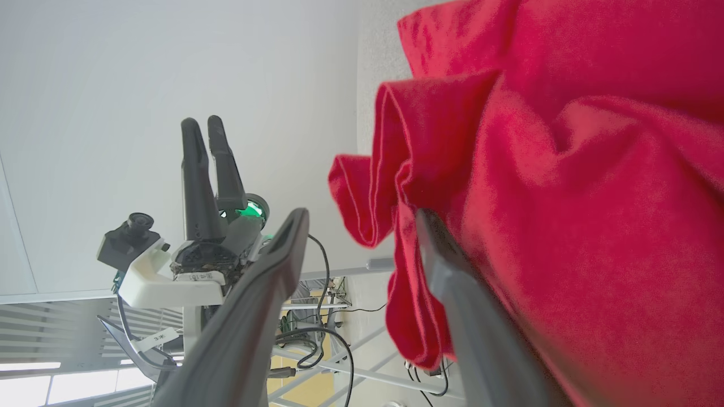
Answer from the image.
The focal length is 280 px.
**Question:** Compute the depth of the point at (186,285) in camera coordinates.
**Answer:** Depth: 19.4 cm.

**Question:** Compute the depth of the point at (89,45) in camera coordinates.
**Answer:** Depth: 48.0 cm.

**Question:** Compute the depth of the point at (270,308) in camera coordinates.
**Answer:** Depth: 7.2 cm.

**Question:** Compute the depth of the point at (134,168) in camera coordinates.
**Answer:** Depth: 52.6 cm.

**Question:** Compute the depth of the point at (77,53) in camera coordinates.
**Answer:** Depth: 47.6 cm.

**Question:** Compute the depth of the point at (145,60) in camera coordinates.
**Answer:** Depth: 51.1 cm.

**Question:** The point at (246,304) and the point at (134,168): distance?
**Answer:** About 62.1 cm, straight-line.

